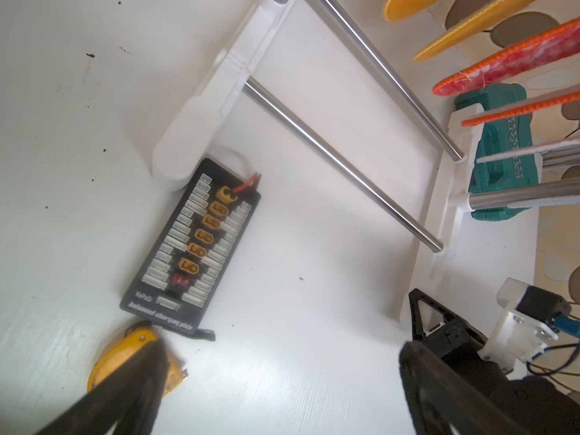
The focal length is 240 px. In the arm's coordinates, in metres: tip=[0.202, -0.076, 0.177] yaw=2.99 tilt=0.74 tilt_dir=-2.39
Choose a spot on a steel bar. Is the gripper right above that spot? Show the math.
Steel bar: pixel (254, 89)
Going straight down, the gripper lands at: (205, 287)
Error right in the picture ≈ 0.051 m
Error up in the picture ≈ 0.201 m
Picture right, in the arm's axes = (cos(yaw), sin(yaw)) = (cos(2.99), sin(2.99)) = (-0.989, 0.151)
Picture up, in the arm's axes = (-sin(yaw), cos(yaw)) = (-0.151, -0.989)
Move = error right * picture right + error up * picture up = 0.051 * (-0.989, 0.151) + 0.201 * (-0.151, -0.989) = (-0.081, -0.191) m
Goal = tip + move = (0.202, -0.076) + (-0.081, -0.191) = (0.121, -0.267) m
Distance to move = sqrt((-0.081)^2 + (-0.191)^2) = 0.207 m
Lined up (within 0.02 m)? 0.207 >= 0.02, so no
